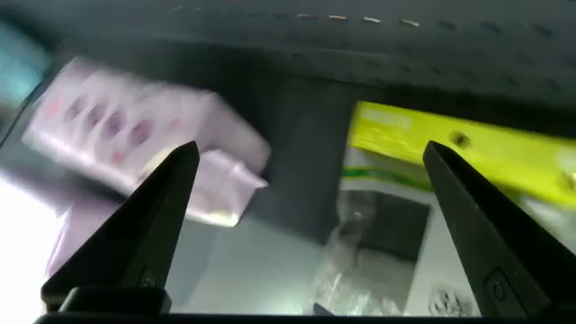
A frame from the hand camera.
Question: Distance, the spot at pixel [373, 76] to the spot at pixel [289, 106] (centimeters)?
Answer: 8.9 centimeters.

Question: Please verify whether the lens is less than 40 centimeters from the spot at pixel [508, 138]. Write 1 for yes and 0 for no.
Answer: 1

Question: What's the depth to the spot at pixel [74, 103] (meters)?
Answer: 0.290 meters.

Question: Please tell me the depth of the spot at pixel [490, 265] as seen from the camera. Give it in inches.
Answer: 3.1 inches.

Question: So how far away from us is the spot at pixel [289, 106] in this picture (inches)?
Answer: 12.3 inches.

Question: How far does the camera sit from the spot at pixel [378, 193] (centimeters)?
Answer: 21.7 centimeters.

